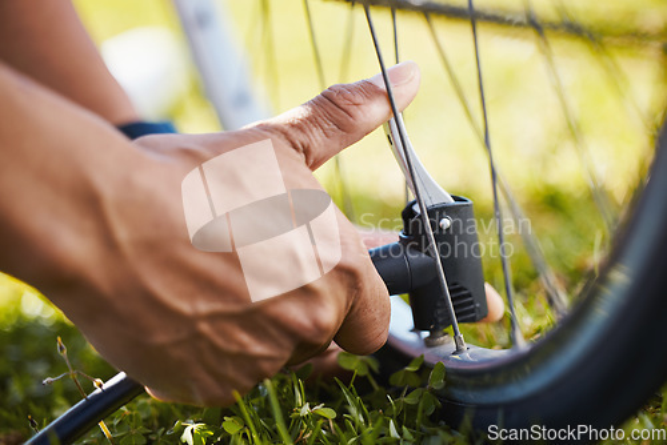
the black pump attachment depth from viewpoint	0.40 meters
